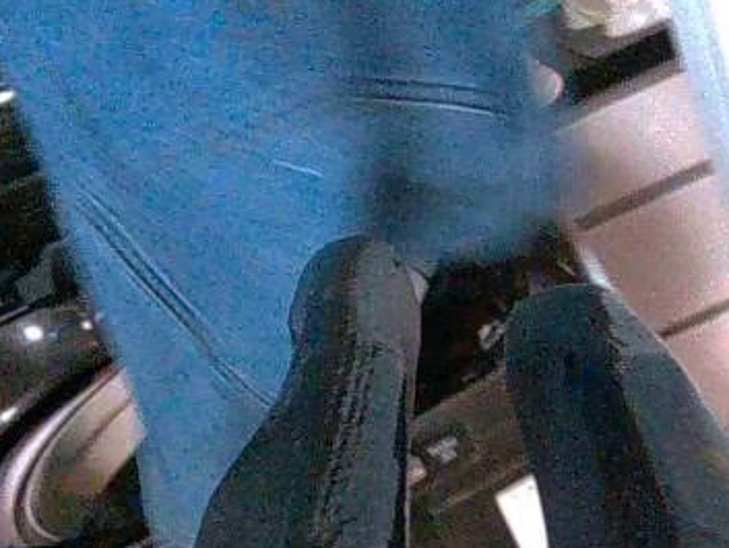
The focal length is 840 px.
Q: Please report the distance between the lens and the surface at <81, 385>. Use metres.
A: 0.791 m
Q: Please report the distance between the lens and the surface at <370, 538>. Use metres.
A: 0.061 m
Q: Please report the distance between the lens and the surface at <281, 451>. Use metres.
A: 0.067 m
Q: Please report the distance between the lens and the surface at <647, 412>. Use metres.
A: 0.069 m
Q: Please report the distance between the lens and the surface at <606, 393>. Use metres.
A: 0.073 m
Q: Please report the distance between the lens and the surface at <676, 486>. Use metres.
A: 0.062 m
